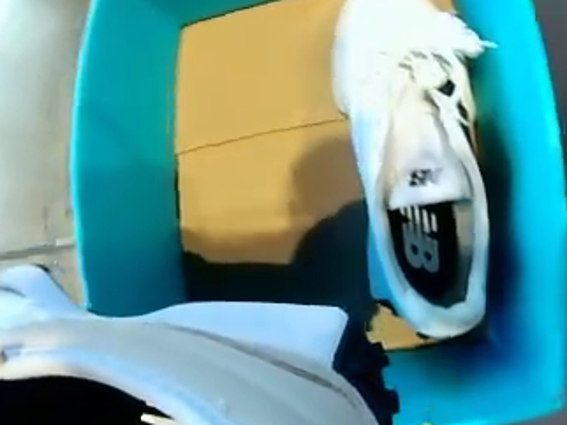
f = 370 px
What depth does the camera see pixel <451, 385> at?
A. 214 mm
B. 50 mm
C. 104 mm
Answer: A. 214 mm
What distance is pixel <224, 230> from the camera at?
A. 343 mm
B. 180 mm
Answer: A. 343 mm
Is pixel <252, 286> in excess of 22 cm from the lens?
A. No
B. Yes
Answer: B. Yes
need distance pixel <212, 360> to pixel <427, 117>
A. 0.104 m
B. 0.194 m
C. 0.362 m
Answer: B. 0.194 m
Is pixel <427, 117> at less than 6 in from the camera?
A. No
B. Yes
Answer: A. No
